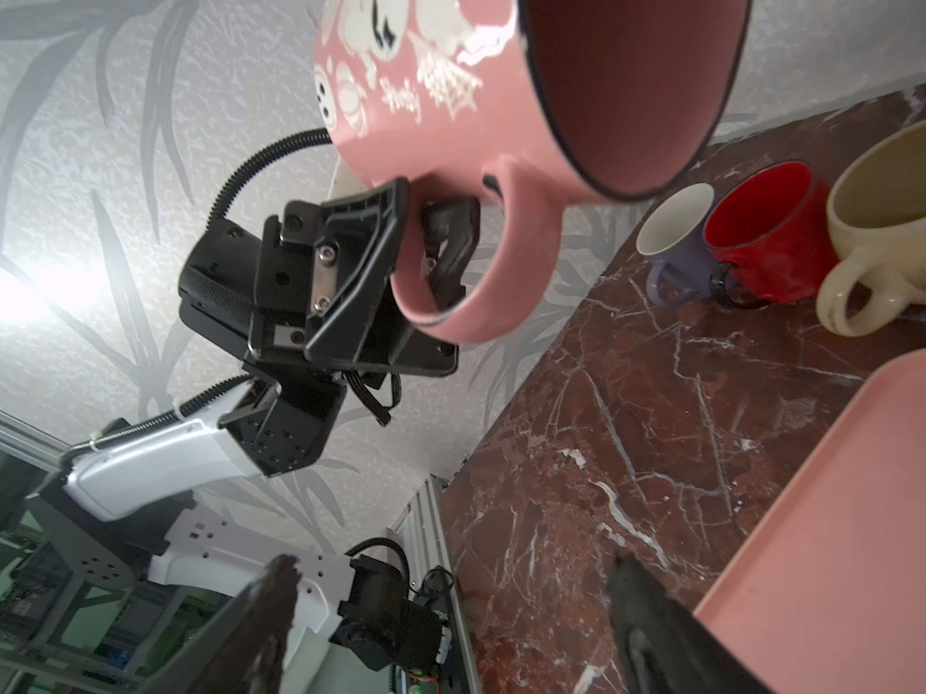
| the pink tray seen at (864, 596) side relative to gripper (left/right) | right |
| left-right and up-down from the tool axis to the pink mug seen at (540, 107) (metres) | right 0.020 and up 0.093 |
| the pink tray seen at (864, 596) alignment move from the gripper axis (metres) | right 0.242 and down 0.132 |
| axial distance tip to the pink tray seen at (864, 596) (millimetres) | 77 |
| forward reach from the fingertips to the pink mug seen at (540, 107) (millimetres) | 27 |
